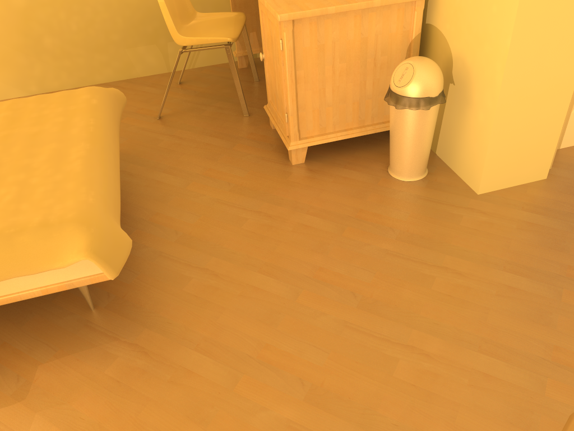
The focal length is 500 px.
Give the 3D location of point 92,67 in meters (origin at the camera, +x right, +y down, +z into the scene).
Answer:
(-1.30, -0.99, 3.32)

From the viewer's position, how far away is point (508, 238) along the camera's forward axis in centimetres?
192

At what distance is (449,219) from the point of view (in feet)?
6.66

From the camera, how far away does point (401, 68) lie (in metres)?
2.02

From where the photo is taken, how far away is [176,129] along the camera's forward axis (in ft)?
9.18

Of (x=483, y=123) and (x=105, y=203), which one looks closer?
(x=105, y=203)

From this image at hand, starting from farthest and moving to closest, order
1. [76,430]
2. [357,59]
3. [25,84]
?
[25,84] → [357,59] → [76,430]

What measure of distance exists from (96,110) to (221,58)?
163 cm

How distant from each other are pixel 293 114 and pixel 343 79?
28 cm

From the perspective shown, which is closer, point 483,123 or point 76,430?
point 76,430

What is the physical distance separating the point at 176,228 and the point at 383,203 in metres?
0.89

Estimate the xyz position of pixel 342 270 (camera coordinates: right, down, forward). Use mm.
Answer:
(206, 202, 1838)

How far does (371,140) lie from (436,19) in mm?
649

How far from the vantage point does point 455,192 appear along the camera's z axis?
217cm

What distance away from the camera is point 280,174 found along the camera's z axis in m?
2.37

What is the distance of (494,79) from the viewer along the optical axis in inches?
73.7

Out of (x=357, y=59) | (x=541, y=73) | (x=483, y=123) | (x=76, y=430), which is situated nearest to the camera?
(x=76, y=430)

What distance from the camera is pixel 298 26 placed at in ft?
6.74

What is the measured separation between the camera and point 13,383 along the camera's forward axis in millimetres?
1544

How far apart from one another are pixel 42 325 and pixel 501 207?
1824 millimetres

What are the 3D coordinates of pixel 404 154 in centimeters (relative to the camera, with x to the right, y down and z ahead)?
(51, -27, 218)

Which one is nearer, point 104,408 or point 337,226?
point 104,408

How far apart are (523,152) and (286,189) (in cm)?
102
